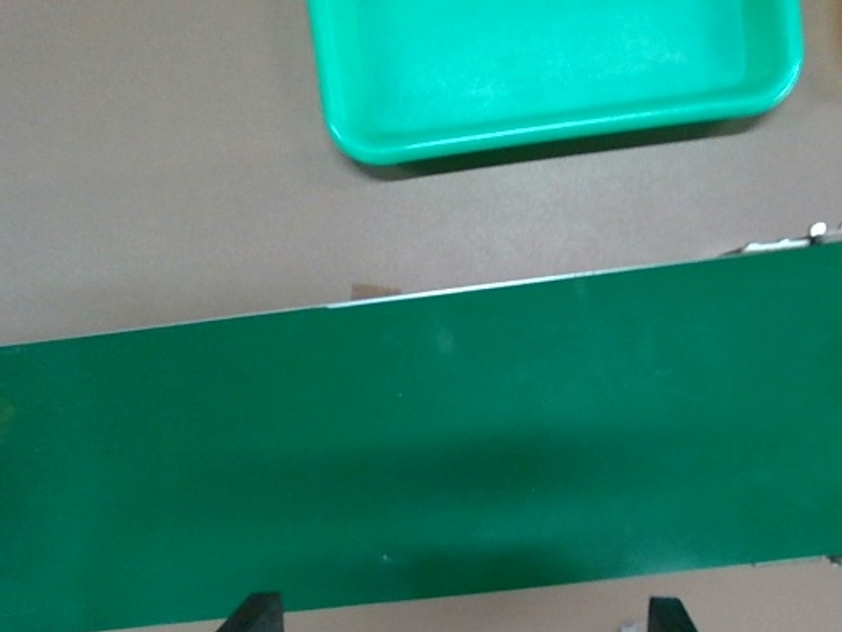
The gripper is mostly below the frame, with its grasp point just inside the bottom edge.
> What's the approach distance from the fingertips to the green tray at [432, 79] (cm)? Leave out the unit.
21.0
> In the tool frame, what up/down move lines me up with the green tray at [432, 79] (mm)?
up: 210
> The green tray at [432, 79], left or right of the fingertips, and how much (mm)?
left: 32
